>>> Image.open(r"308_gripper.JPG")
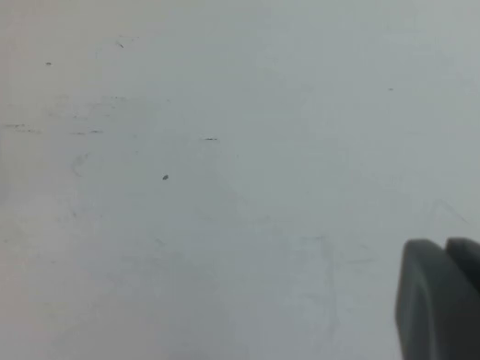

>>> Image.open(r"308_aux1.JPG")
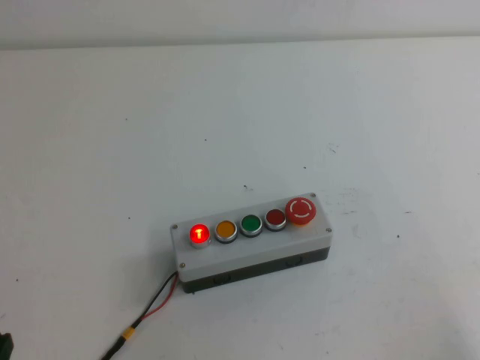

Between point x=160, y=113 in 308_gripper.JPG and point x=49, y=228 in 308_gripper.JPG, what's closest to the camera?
Of point x=160, y=113 in 308_gripper.JPG and point x=49, y=228 in 308_gripper.JPG, the camera is closer to point x=49, y=228 in 308_gripper.JPG.

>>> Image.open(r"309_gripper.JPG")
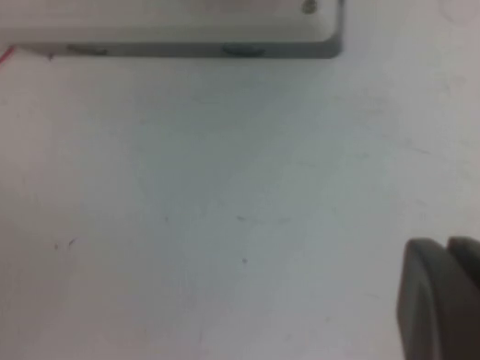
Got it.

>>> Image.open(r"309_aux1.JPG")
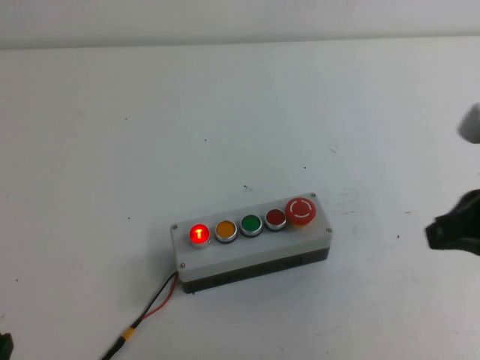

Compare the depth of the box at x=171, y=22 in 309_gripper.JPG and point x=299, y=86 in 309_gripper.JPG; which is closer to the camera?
Looking at the box at x=171, y=22 in 309_gripper.JPG and point x=299, y=86 in 309_gripper.JPG, what sits nearer the lens is the box at x=171, y=22 in 309_gripper.JPG.

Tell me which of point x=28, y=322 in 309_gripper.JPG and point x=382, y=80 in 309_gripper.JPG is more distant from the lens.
Of point x=28, y=322 in 309_gripper.JPG and point x=382, y=80 in 309_gripper.JPG, the more distant from the viewpoint is point x=28, y=322 in 309_gripper.JPG.

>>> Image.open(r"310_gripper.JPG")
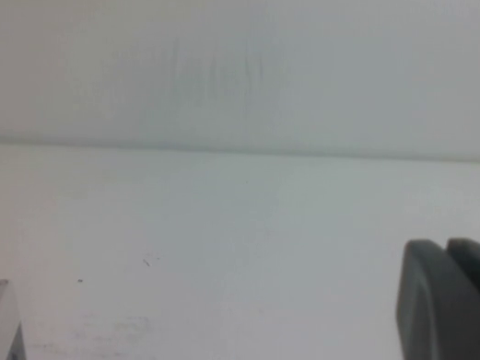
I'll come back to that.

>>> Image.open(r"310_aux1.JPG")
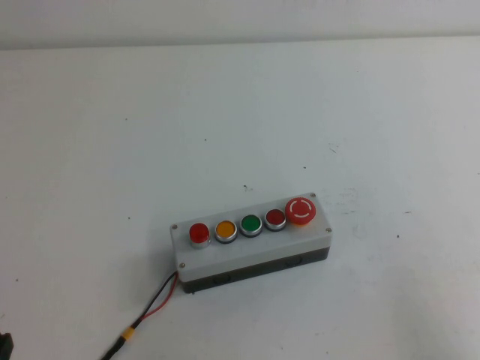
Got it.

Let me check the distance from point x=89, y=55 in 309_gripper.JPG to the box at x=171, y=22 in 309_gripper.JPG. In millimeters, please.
Point x=89, y=55 in 309_gripper.JPG and the box at x=171, y=22 in 309_gripper.JPG are 107 millimeters apart.

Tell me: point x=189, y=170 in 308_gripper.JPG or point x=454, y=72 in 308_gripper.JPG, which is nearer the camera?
Weighing point x=189, y=170 in 308_gripper.JPG against point x=454, y=72 in 308_gripper.JPG for camera distance, the nearer is point x=189, y=170 in 308_gripper.JPG.

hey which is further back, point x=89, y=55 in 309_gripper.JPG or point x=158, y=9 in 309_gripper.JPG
Between point x=89, y=55 in 309_gripper.JPG and point x=158, y=9 in 309_gripper.JPG, the object deeper in the scene is point x=89, y=55 in 309_gripper.JPG.

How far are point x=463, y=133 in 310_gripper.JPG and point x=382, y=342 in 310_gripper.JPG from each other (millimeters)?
The straight-line distance between point x=463, y=133 in 310_gripper.JPG and point x=382, y=342 in 310_gripper.JPG is 362 millimeters.

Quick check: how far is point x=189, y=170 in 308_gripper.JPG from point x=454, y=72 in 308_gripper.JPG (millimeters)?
Measured point to point, point x=189, y=170 in 308_gripper.JPG and point x=454, y=72 in 308_gripper.JPG are 209 millimeters apart.

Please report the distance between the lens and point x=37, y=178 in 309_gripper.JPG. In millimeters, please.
Point x=37, y=178 in 309_gripper.JPG has a depth from the camera of 366 millimeters.

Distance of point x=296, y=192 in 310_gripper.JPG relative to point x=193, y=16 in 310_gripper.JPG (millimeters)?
The distance of point x=193, y=16 in 310_gripper.JPG from point x=296, y=192 in 310_gripper.JPG is about 224 millimeters.

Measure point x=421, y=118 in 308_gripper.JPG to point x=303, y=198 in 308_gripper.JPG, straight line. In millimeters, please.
The Euclidean distance from point x=421, y=118 in 308_gripper.JPG to point x=303, y=198 in 308_gripper.JPG measures 109 millimeters.

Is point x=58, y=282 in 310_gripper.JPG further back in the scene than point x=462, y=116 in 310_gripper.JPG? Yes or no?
No

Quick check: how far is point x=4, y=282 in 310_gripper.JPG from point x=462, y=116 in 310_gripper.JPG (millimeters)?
Point x=4, y=282 in 310_gripper.JPG and point x=462, y=116 in 310_gripper.JPG are 529 millimeters apart.

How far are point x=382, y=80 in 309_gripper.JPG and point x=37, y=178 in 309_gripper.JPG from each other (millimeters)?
Measured point to point, point x=382, y=80 in 309_gripper.JPG and point x=37, y=178 in 309_gripper.JPG are 226 millimeters apart.

